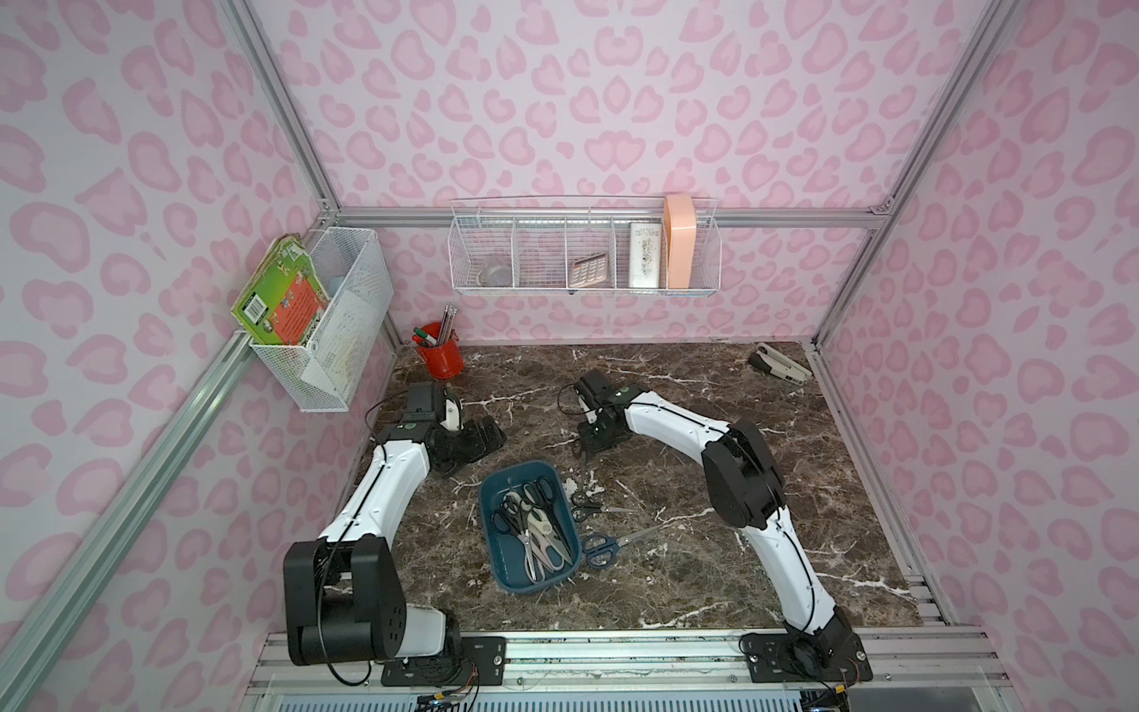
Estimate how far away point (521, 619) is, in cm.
79.7
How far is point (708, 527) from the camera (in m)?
0.902
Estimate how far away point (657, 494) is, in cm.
94.7
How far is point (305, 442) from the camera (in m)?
0.899
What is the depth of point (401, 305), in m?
1.181
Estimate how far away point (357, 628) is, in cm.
43.0
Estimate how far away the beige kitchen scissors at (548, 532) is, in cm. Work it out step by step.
Opposite edges: (522, 500), (573, 563)
Actual size: about 15.8 cm
Size in the image = sqrt((573 - 522)^2 + (563 - 500)^2) = 81 px
Focal length: about 440 px
Distance = focal length * actual size / size in the image = 440 * 15.8 / 81 = 85.8 cm
